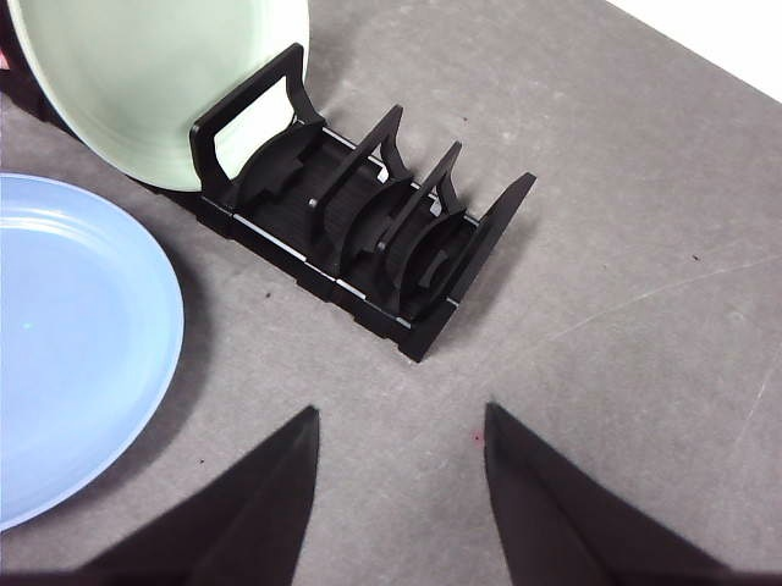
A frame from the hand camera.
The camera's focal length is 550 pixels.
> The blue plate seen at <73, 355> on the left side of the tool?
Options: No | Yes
Yes
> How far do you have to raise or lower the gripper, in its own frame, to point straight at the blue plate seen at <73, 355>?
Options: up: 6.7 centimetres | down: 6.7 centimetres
down: 6.7 centimetres
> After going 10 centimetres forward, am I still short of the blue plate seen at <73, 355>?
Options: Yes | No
Yes
